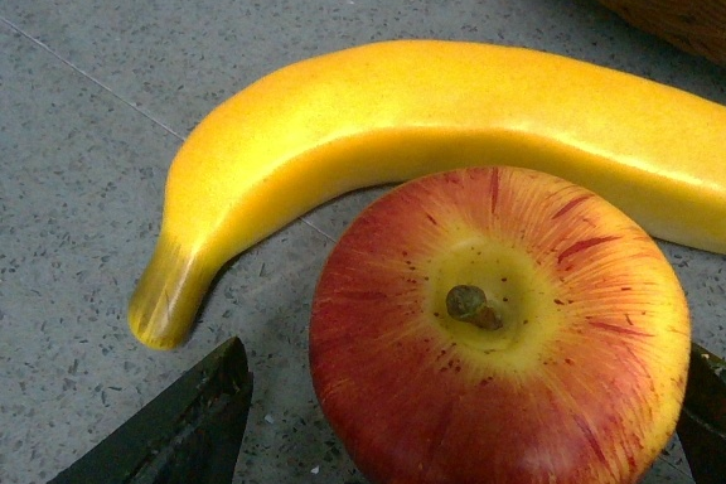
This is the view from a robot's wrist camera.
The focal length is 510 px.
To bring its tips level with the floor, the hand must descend thirty-nine millimetres.
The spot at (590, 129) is thirty-eight millimetres above the floor.
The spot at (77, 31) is zero millimetres above the floor.
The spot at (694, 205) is twenty-seven millimetres above the floor.
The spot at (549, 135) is thirty-eight millimetres above the floor.
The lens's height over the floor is one hundred thirty-nine millimetres.
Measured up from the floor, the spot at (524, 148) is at thirty-five millimetres.
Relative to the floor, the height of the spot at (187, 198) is twenty-seven millimetres.
